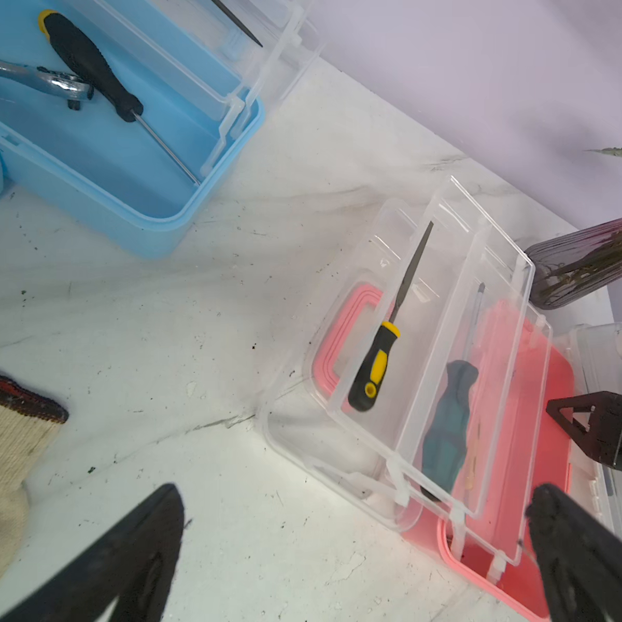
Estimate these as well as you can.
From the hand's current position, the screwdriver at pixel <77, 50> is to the left.
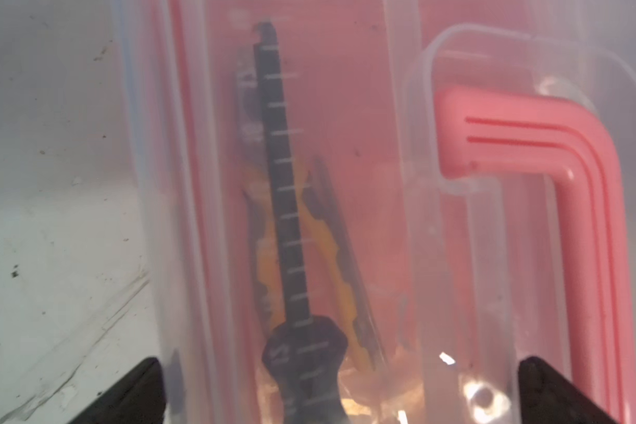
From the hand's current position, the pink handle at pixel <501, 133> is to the right.
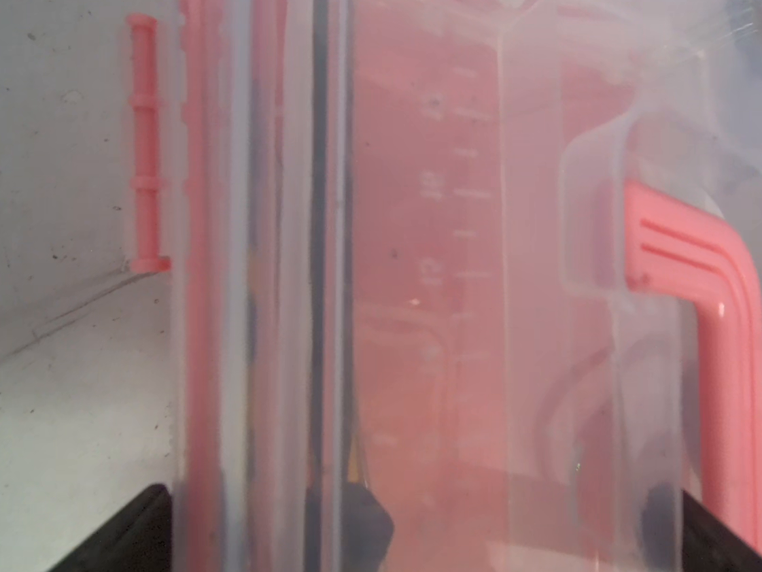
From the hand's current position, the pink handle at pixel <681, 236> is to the right.
